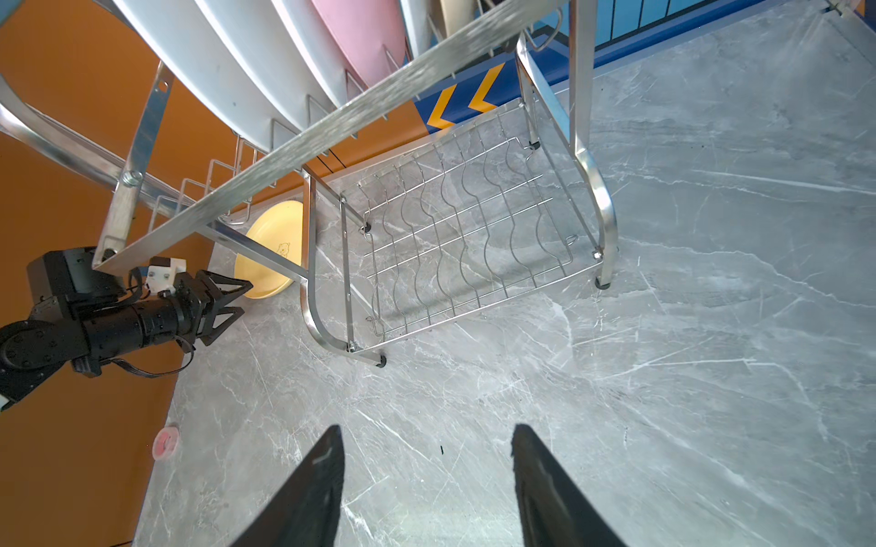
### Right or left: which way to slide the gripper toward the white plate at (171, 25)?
Left

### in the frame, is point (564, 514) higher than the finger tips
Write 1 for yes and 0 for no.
0

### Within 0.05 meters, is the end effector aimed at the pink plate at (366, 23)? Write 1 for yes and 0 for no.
0

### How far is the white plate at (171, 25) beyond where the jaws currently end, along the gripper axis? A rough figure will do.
9 centimeters

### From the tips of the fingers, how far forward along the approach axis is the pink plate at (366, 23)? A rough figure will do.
11 centimeters

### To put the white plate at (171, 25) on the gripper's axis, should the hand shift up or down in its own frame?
Up

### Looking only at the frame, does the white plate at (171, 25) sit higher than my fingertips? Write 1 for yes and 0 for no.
1

